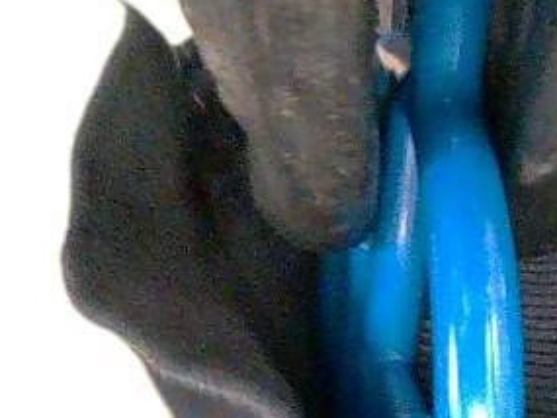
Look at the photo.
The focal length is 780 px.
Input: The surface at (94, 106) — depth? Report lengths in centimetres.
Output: 8.6cm.
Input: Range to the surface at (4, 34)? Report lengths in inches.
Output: 31.6in.
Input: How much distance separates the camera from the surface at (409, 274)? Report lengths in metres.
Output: 0.085m.
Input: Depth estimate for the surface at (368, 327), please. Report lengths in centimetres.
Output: 9.1cm.
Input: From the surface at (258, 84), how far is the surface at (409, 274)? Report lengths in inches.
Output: 1.2in.
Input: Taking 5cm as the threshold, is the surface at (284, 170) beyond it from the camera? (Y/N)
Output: Y.
